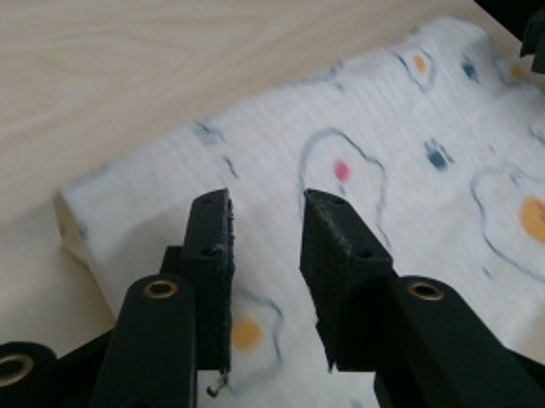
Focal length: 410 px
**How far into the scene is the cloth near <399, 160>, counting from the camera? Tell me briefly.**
I'd estimate 7.5 inches.

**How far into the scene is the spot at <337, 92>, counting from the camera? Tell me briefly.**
I'd estimate 7.3 inches.

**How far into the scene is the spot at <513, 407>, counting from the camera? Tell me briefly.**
I'd estimate 2.0 inches.

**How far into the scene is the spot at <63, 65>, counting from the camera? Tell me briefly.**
I'd estimate 6.1 inches.

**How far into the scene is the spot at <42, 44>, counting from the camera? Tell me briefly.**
I'd estimate 6.1 inches.

